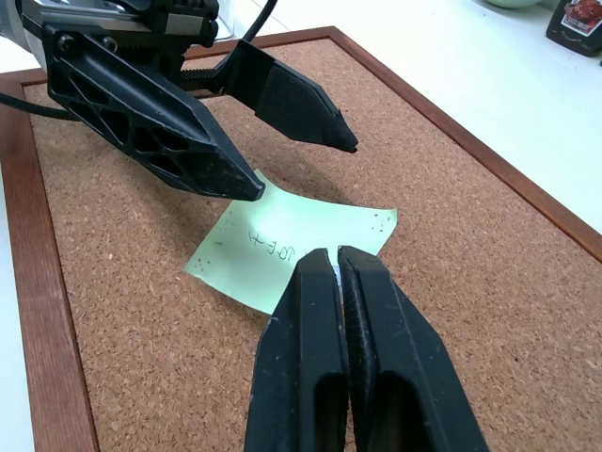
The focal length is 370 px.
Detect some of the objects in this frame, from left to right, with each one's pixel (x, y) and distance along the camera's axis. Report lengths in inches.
cork board: [515, 304]; 7.3 in
black bottle: [576, 24]; 15.8 in

